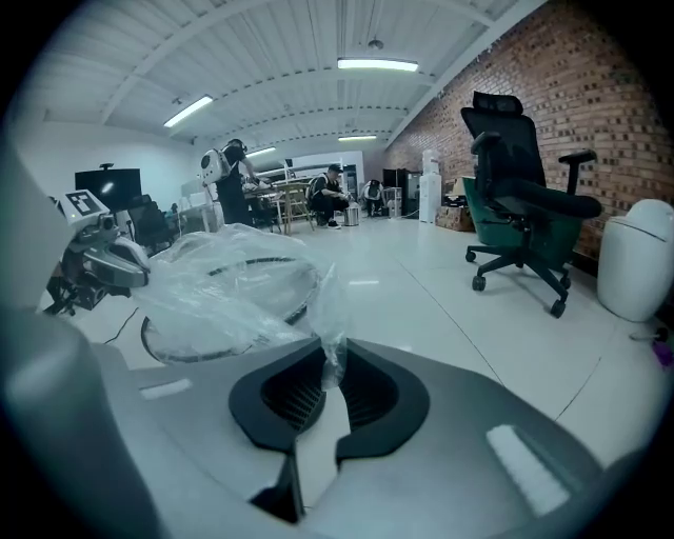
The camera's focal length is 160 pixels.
1. From the camera's point of view, is pixel 419,138 or pixel 400,164 farther away?
pixel 400,164
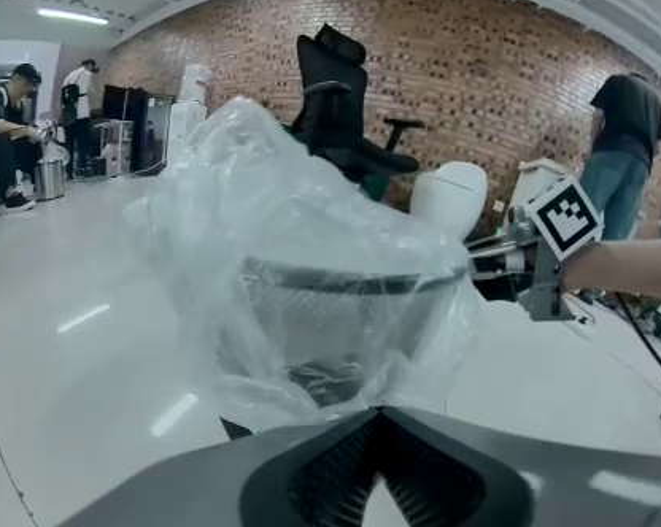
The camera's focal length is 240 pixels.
2. From the camera's point of view, is pixel 566,200 or pixel 590,300 farther away?
pixel 590,300
